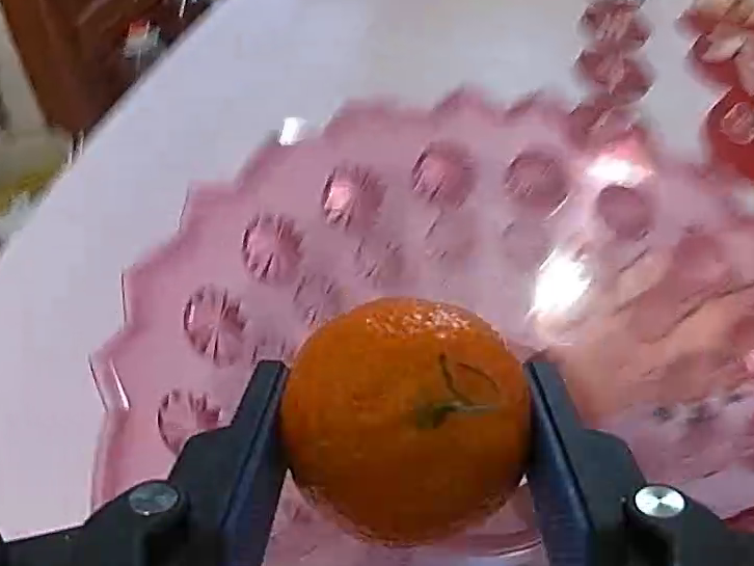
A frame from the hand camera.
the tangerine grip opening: 0.040 metres
